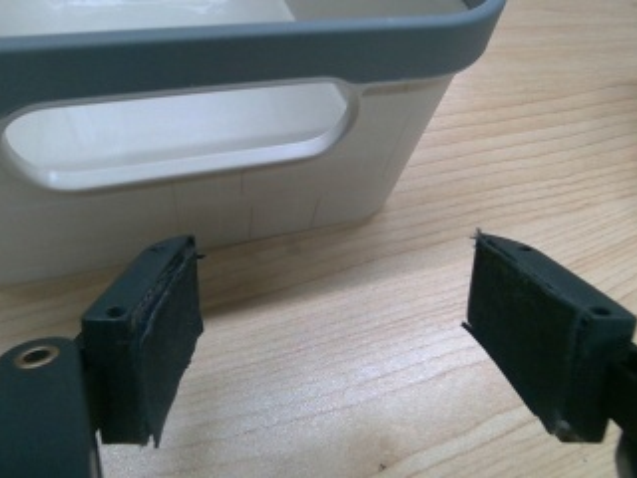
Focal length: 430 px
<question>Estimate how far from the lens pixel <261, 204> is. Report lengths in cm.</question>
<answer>about 15.0 centimetres</answer>
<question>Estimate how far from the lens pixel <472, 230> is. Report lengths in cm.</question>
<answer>about 19.2 centimetres</answer>
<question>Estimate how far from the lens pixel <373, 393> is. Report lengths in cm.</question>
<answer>about 14.2 centimetres</answer>
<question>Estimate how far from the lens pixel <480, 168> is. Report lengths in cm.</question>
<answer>about 21.8 centimetres</answer>
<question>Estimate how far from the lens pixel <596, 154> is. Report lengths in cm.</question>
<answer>about 23.9 centimetres</answer>
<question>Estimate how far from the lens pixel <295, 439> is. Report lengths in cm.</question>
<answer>about 12.9 centimetres</answer>
